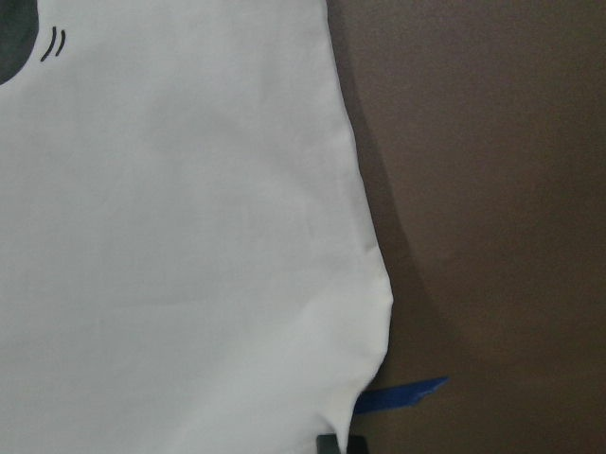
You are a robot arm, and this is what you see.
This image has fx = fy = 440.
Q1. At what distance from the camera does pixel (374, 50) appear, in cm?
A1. About 21.5 cm from the camera.

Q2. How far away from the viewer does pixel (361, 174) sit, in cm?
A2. 21.4 cm.

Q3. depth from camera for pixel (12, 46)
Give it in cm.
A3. Close to 25.1 cm.

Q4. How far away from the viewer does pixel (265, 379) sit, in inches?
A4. I'd say 8.6 in.

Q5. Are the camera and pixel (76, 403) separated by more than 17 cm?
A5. Yes.

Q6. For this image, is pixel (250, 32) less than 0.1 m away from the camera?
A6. No.

